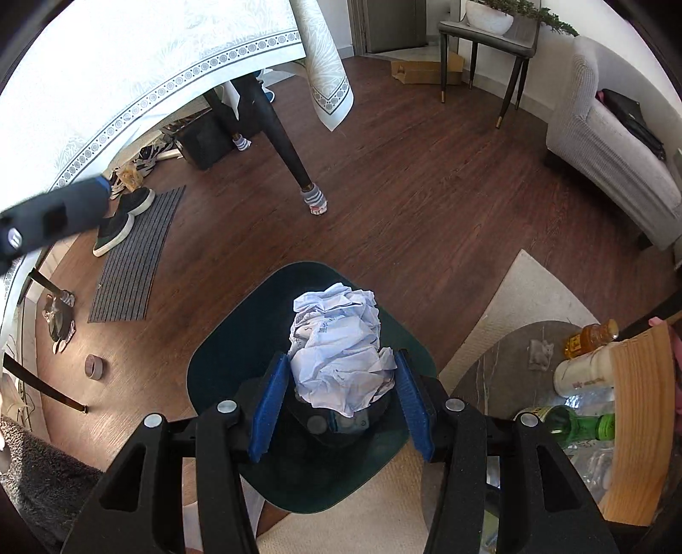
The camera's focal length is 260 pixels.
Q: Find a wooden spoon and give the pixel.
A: not in this picture
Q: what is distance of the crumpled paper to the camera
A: 4.4 in
